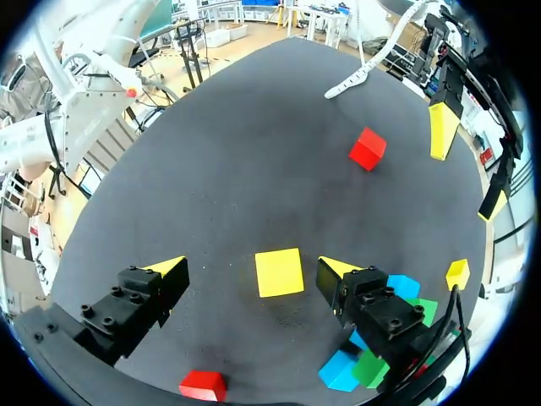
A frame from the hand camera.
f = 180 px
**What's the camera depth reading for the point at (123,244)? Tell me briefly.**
That's 14.1 cm.

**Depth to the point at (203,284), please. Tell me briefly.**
The point at (203,284) sits about 13.0 cm away.

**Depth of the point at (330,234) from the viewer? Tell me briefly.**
The camera is 14.7 cm from the point at (330,234).

